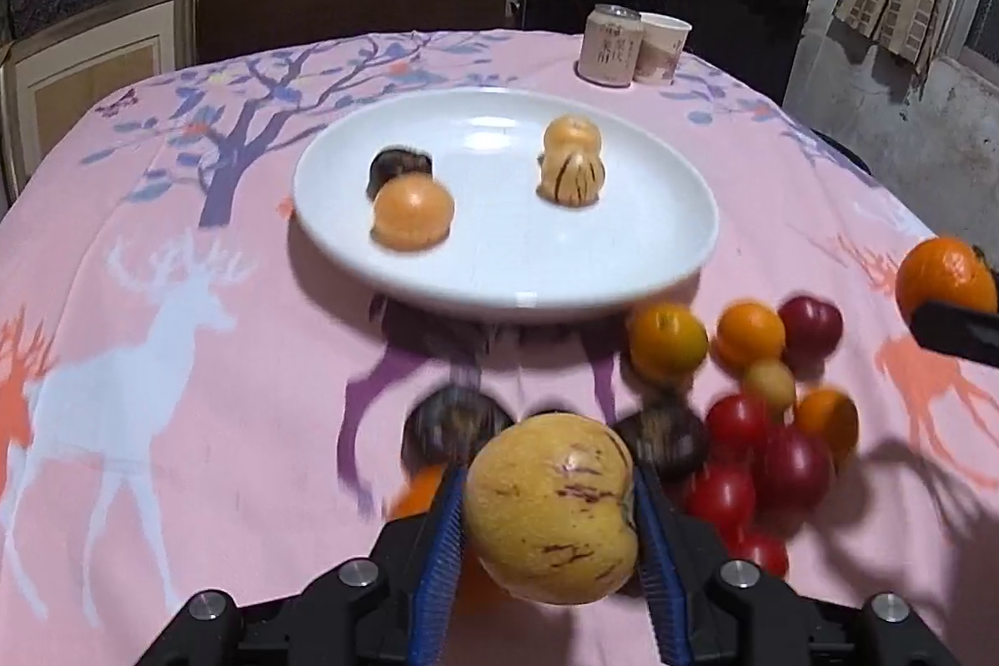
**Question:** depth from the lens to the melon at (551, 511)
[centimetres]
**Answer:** about 9.2 cm

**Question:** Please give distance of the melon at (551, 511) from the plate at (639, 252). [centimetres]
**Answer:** about 23.3 cm

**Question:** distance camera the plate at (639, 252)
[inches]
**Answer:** about 11.8 in

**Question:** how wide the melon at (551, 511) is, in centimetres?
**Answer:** about 3.5 cm

